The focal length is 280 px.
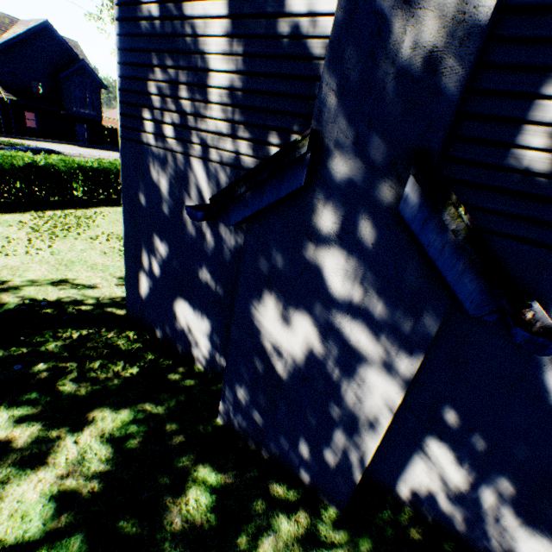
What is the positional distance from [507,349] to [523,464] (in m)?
1.24

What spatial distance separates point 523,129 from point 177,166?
3.87 m

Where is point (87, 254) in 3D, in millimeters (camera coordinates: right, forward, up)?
(-5623, 8234, 656)

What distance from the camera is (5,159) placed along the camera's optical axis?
10.1 metres

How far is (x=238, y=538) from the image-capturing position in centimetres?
297

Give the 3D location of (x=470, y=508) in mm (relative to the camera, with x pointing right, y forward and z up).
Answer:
(2209, 3135, -2640)

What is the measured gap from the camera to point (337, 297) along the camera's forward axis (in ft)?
8.59

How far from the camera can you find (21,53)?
1088 inches

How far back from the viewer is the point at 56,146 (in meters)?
28.2

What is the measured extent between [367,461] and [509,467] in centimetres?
140

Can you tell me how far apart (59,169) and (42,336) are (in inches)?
420

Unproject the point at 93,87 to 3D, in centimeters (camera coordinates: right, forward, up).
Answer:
(-2160, 3269, 2232)

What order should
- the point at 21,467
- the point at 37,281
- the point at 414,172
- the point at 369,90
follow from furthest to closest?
the point at 37,281 > the point at 21,467 > the point at 369,90 > the point at 414,172

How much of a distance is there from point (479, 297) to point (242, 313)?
2.31 m

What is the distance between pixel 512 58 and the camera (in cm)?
204

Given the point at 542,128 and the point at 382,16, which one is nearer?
the point at 382,16

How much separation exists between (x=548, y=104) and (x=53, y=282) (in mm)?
8732

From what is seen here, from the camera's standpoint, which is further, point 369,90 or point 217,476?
point 217,476

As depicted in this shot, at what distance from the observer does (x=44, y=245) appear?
26.9ft

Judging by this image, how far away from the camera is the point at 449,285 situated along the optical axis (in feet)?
6.93

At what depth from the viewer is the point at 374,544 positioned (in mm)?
3150

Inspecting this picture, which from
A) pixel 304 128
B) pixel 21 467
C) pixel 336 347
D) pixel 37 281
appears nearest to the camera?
pixel 336 347
